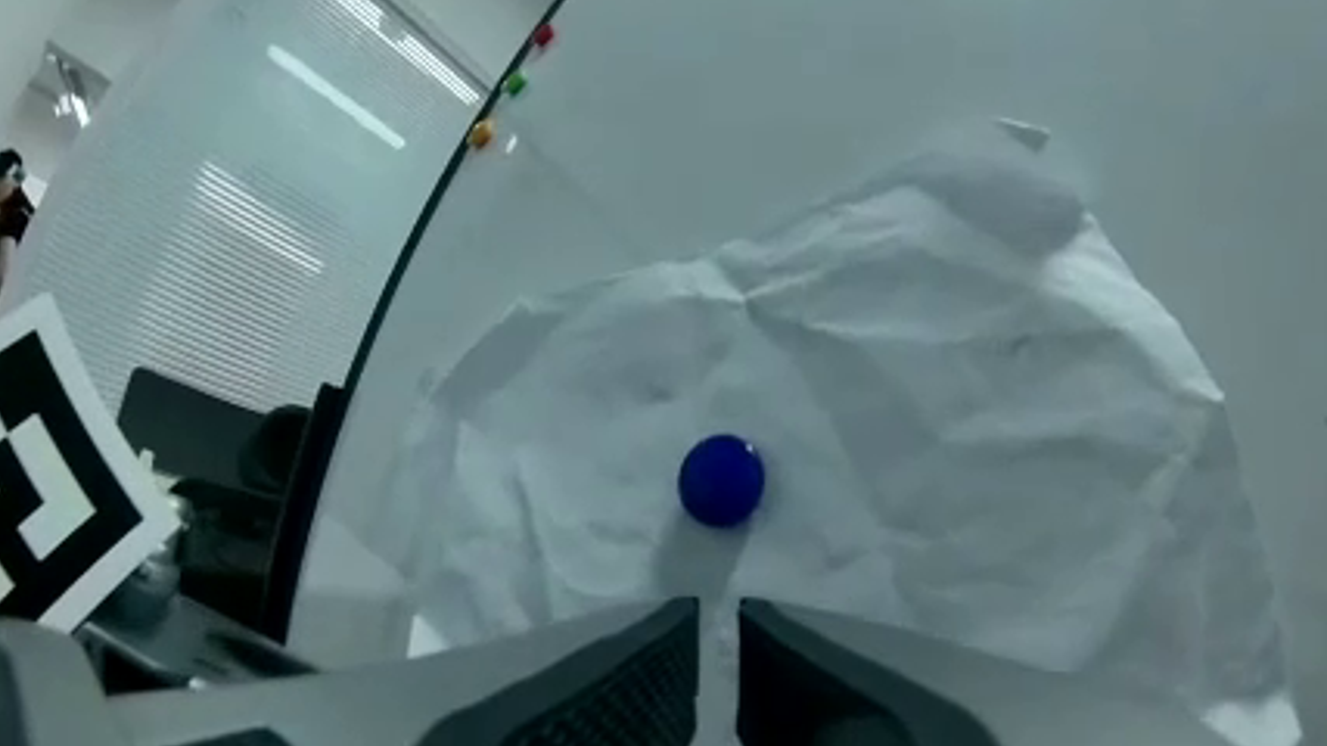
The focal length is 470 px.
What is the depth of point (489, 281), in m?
0.27
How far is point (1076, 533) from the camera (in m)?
0.10
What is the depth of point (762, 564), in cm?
13.5
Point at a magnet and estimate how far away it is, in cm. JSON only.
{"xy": [725, 480], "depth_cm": 14.3}
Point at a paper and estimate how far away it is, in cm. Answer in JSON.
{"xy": [983, 383], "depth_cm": 12.2}
